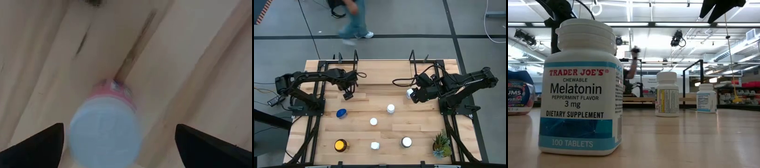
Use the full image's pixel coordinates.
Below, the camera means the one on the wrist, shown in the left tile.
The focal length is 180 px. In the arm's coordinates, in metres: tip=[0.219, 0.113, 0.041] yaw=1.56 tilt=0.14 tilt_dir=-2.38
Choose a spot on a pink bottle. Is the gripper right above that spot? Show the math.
Pink bottle: pixel (107, 132)
Spot straight below the gripper: (123, 133)
Gap right in the image ≈ -0.008 m
Gap up in the image ≈ 0.010 m
Image right, in the arm's axes = (cos(yaw), sin(yaw)) = (cos(1.56), sin(1.56)) = (0.011, 1.000)
Image up, in the arm's axes = (-sin(yaw), cos(yaw)) = (-1.000, 0.011)
Move = gap right * image right + gap up * image up = -0.008 * (0.011, 1.000) + 0.010 * (-1.000, 0.011) = (-0.010, -0.008) m
Target = tip + move = (0.219, 0.113) + (-0.010, -0.008) = (0.209, 0.105) m
Length of the move = sqrt((-0.010)^2 + (-0.008)^2) = 0.013 m
Lined up (within 0.02 m)? 0.013 < 0.02, so yes
